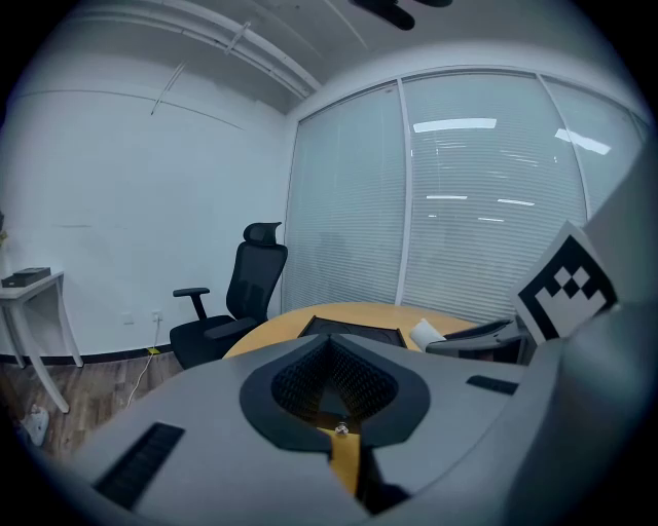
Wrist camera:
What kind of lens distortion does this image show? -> Fisheye, with dark rounded corners
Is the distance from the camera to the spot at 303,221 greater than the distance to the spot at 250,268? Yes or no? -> Yes
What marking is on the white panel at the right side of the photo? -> It has a black-and-white pattern of squares, like a fiducial marker.
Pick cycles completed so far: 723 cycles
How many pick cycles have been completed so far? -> So far, 723 cycles have been completed.
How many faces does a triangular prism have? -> A triangular prism has five faces.
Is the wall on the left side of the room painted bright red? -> No, the wall on the left is white.
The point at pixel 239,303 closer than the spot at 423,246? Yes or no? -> No
